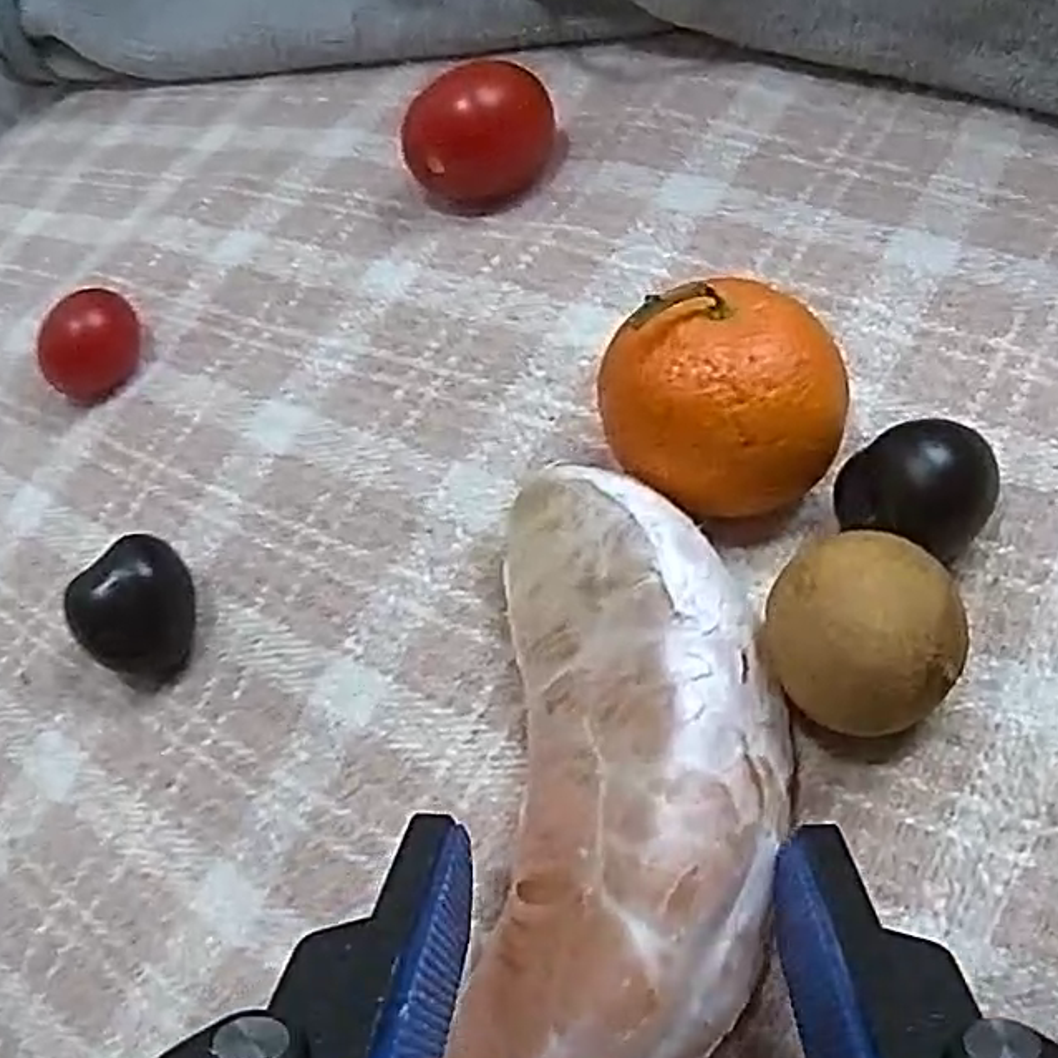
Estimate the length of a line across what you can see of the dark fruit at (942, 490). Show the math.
Physical size ~ 2.2 cm
Opposite edges: (851, 457), (994, 510)
Size in pixels = sqrt((994 - 851)**2 + (510 - 457)**2) = 153 px
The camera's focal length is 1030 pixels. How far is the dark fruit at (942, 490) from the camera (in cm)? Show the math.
Distance = focal length * physical size / size in pixels = 1030 * 2.2 / 153 = 14.8 cm
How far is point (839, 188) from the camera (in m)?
0.188
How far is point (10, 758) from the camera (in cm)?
17.0
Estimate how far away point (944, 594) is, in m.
0.123
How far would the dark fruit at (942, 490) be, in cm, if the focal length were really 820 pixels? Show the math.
Distance = focal length * physical size / size in pixels = 820 * 2.2 / 153 = 11.8 cm
